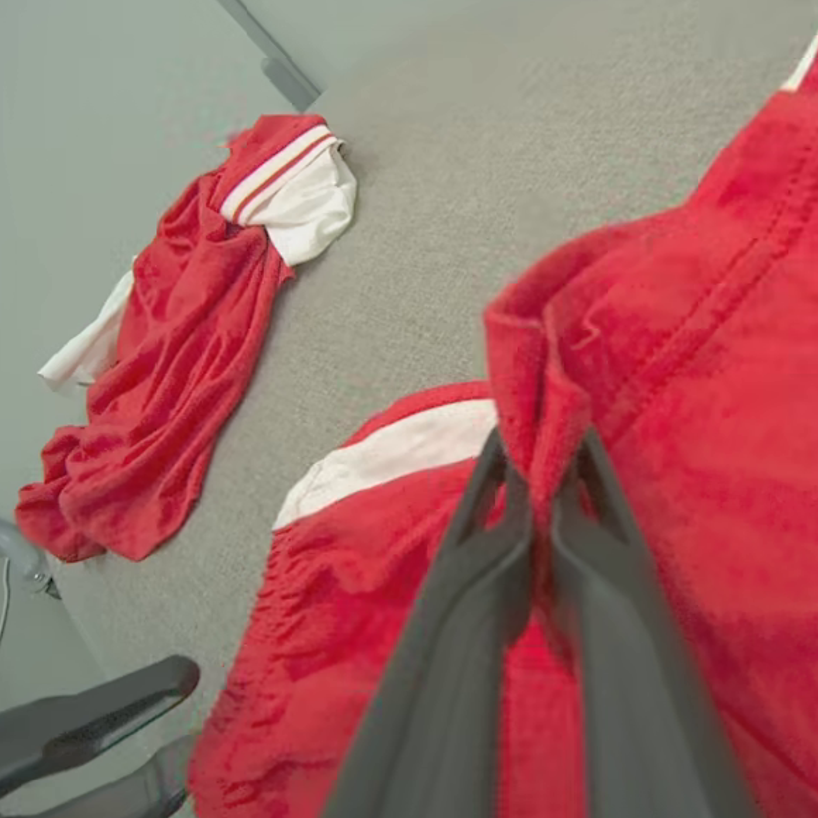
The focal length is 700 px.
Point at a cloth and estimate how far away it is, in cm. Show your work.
Location: (257, 217)
Edge pixels: (54, 553), (294, 116)
Span in pixels = sqrt((294 - 54)^2 + (553 - 116)^2) = 499 px
Actual span: about 26.4 cm
Depth = focal length * actual span / span in pixels = 700 * 26.4 / 499 = 37.0 cm
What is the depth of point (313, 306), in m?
0.329
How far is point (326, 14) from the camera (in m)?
1.012
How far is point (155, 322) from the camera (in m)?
0.375
